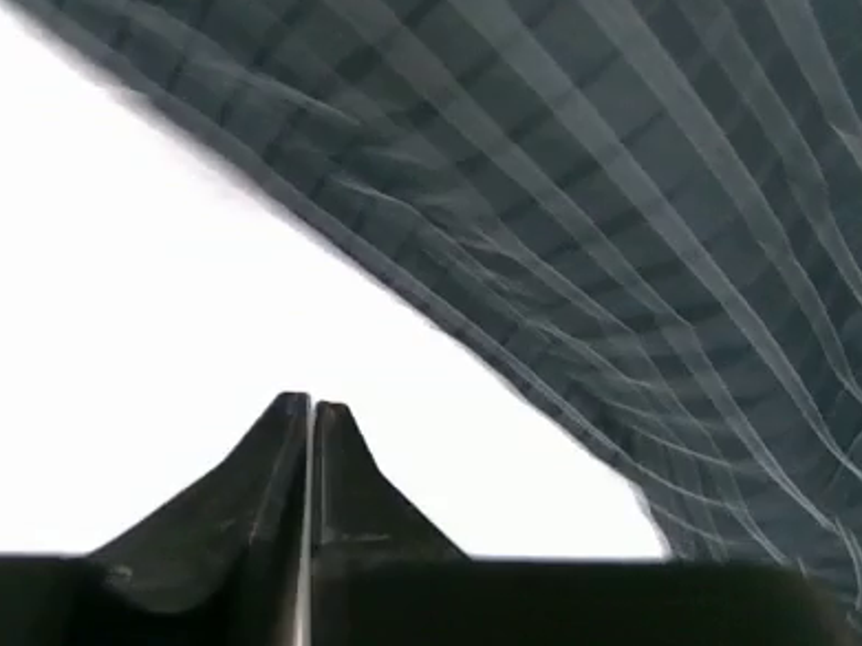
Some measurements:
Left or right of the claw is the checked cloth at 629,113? right
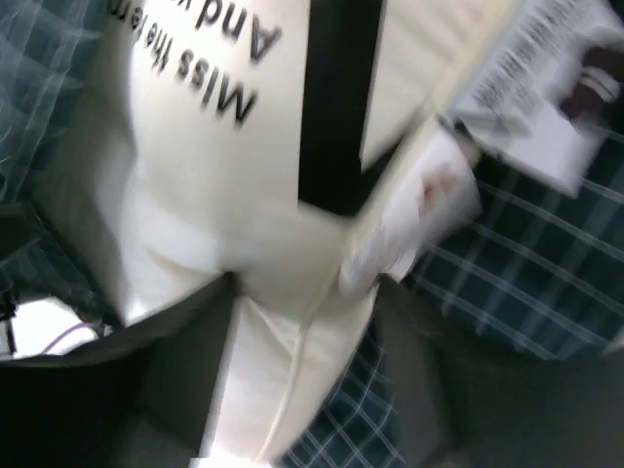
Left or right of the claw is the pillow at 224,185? left
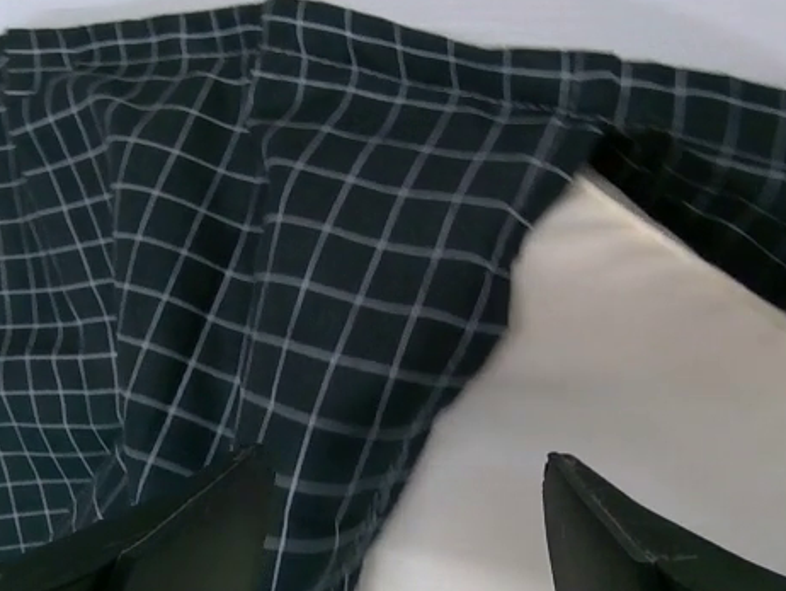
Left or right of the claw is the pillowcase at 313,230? left
